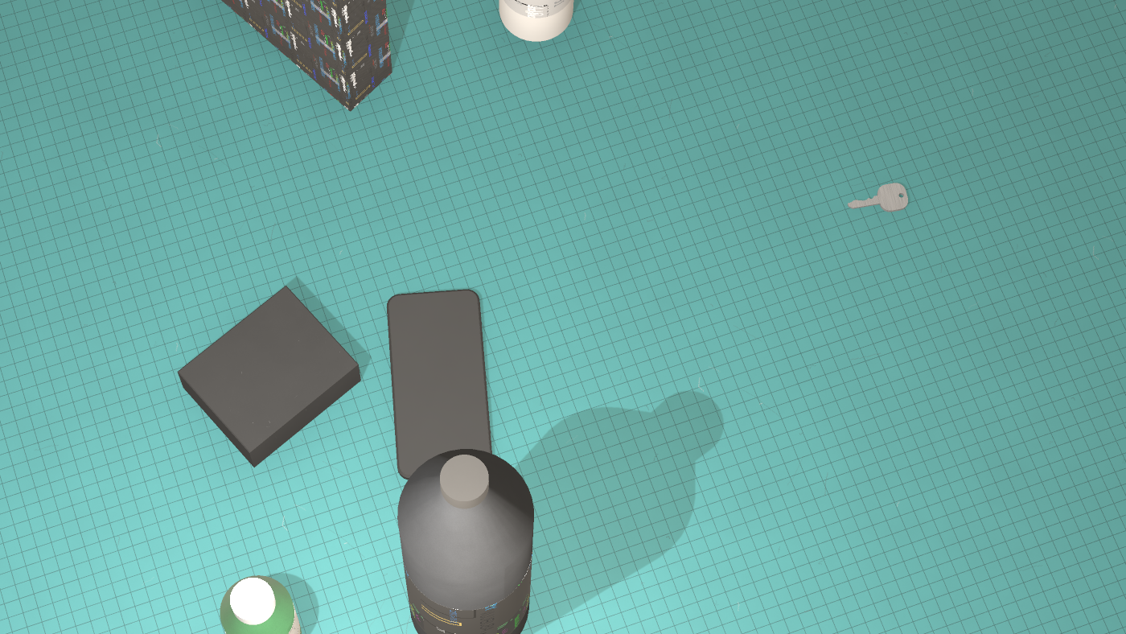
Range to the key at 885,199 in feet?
~6 feet.
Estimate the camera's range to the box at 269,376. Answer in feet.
~6 feet.
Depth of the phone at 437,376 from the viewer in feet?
~6 feet.
